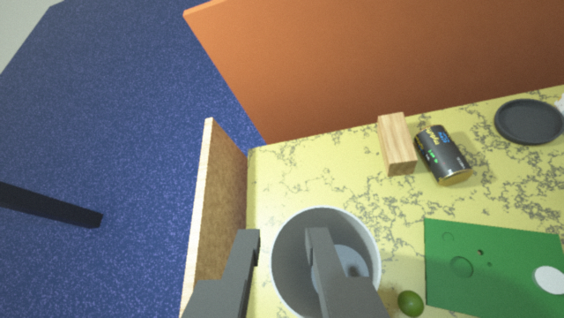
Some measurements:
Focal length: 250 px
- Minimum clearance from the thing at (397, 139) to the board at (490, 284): 10.4 cm
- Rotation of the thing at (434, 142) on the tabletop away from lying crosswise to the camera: 79 degrees
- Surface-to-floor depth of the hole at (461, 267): 1.0 cm
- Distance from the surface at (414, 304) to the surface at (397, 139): 31.5 cm
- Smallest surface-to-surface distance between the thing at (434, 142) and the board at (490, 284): 7.1 cm
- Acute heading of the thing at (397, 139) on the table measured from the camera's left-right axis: 90 degrees
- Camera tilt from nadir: 33 degrees
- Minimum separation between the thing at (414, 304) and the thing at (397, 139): 23.4 cm
